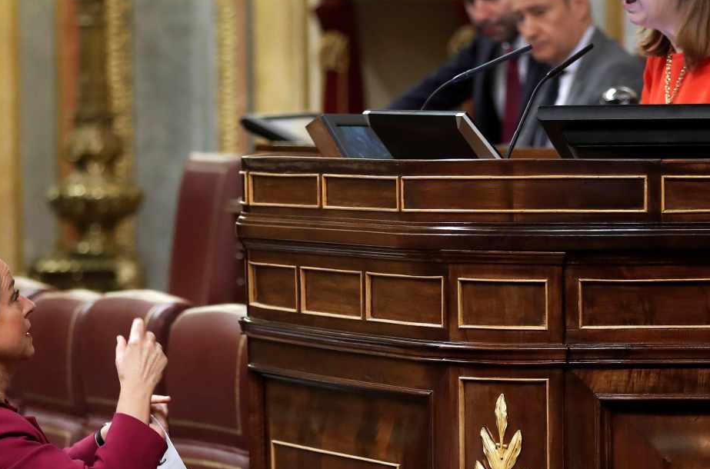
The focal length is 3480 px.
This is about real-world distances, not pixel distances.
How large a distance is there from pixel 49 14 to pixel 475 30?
3791mm

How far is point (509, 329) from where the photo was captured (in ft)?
15.8

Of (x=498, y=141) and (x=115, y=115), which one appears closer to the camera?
(x=498, y=141)

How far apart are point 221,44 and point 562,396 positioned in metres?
10.1

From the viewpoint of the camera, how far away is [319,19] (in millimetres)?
13755

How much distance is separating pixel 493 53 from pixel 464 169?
4.63 metres

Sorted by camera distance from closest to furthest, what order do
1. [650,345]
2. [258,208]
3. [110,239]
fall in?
1. [650,345]
2. [258,208]
3. [110,239]

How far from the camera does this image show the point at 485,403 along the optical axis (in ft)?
15.9

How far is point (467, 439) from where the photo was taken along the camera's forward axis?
16.0 feet

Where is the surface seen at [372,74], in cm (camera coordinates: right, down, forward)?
(7, -65, 1423)

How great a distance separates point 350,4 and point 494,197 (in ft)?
29.6

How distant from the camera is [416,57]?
14445mm

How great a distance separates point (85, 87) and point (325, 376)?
9.16m

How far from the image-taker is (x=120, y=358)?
16.0 feet

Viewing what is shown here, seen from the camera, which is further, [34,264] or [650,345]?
[34,264]

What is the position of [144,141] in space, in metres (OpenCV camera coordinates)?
(-0.95, -0.42, 15.59)

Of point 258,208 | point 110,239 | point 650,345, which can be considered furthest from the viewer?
point 110,239

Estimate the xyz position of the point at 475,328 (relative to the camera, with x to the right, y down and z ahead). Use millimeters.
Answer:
(167, 131, 4842)

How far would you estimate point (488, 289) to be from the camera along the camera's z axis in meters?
4.84

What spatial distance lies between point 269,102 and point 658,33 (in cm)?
848

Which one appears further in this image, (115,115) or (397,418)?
(115,115)

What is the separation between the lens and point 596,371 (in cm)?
482

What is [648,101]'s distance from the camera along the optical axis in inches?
233
